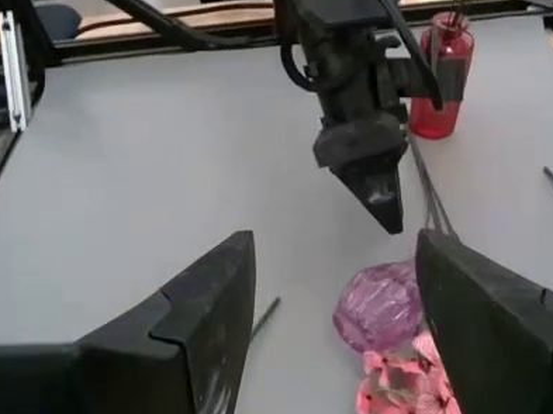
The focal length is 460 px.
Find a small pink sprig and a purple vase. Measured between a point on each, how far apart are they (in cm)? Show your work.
Small pink sprig: pixel (404, 396), depth ≈ 31.2 cm
Purple vase: pixel (379, 304), depth ≈ 32.8 cm
Difference in the image plane ≈ 6.1 cm
Depth difference = 32.8 - 31.2 = 1.6 cm
Total distance = sqrt(difference in the image plane^2 + depth difference^2) = sqrt(6.1^2 + 1.6^2) = 6.3 cm
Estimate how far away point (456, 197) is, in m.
0.455
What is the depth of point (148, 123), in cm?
57.2
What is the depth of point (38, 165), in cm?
53.5
